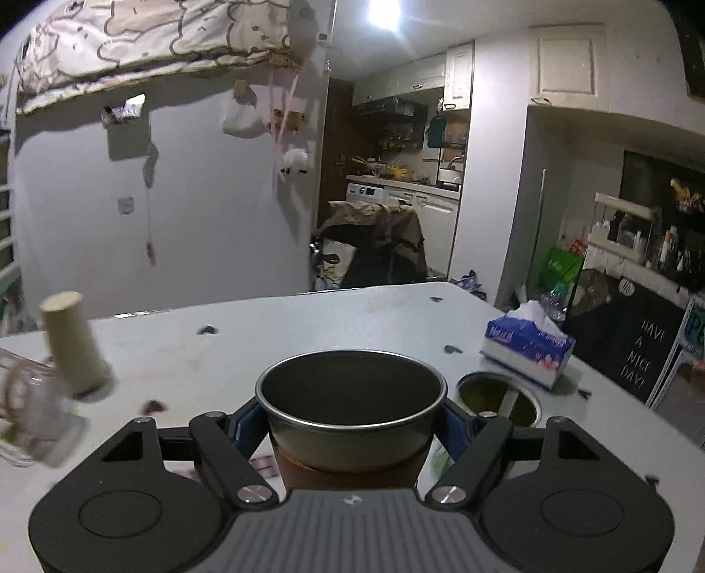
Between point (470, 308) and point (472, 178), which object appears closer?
point (470, 308)

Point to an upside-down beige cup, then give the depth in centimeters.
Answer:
(72, 339), 25.9 centimeters

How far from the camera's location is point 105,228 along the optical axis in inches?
31.93

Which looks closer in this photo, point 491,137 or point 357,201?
point 491,137

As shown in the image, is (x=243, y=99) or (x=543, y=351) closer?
(x=543, y=351)

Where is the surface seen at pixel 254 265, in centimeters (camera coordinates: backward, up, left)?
(-110.9, 19.9, 34.1)

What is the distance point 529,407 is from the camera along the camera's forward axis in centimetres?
22.8

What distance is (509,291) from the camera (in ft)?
5.598

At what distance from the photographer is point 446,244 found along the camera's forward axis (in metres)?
2.004

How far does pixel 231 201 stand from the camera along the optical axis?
978 millimetres

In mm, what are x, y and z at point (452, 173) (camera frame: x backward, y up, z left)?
(-1880, 953, -644)

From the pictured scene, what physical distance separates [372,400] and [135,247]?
3.462 ft

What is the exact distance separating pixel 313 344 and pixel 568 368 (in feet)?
1.254

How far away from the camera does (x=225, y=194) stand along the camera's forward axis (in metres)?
0.959

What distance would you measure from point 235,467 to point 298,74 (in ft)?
3.817

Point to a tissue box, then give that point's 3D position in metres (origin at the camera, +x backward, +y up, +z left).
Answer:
(529,348), at (-0.372, -0.033, -0.224)

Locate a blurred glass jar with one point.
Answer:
(31, 414)

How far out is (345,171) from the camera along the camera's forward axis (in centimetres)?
314.6

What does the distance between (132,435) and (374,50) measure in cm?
272.0

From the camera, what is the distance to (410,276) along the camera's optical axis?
1332 millimetres
